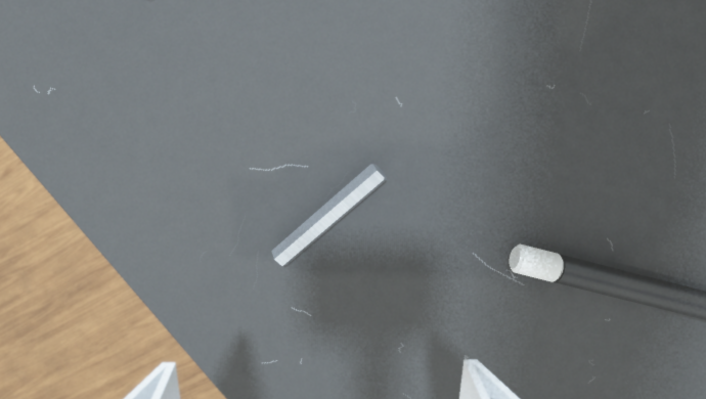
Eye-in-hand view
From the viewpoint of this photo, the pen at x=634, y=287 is 171 mm away.
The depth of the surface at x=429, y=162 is 161 mm.
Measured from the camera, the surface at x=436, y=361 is 193 mm away.
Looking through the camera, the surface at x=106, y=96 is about 151 mm away.
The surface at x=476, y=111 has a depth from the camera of 155 mm.
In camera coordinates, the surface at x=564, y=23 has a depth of 146 mm.
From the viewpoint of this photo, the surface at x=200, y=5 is 141 mm away.
